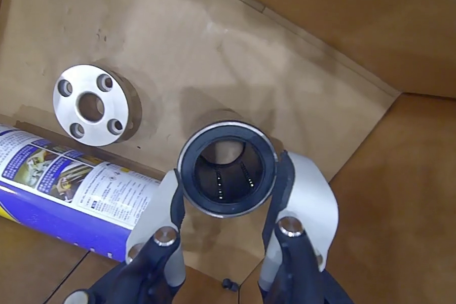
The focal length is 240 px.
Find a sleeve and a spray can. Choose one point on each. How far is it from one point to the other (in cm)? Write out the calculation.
Sleeve: pixel (227, 167), depth ~ 17.0 cm
Spray can: pixel (45, 179), depth ~ 15.1 cm
Offset in the image plane ~ 11.6 cm
Depth offset = 17.0 - 15.1 = 1.9 cm
Total distance = sqrt(offset in the image plane**2 + depth offset**2) = sqrt(11.6**2 + 1.9**2) = 11.8 cm
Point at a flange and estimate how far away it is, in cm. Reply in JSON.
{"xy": [90, 106], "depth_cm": 17.2}
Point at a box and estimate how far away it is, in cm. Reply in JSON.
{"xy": [410, 42], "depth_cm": 9.6}
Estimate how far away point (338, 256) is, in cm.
14.5
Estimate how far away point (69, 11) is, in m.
0.164
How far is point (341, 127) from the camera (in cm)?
17.4
